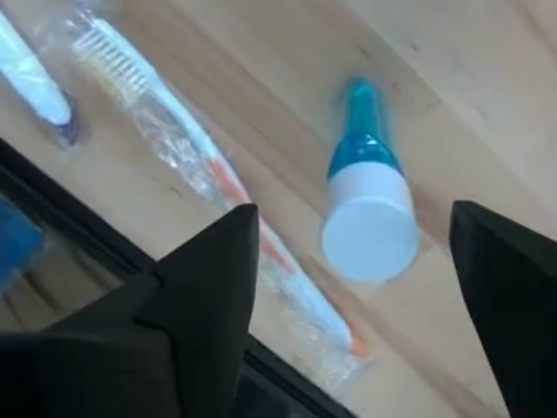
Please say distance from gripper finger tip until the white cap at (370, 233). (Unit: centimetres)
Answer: Roughly 0.3 centimetres.
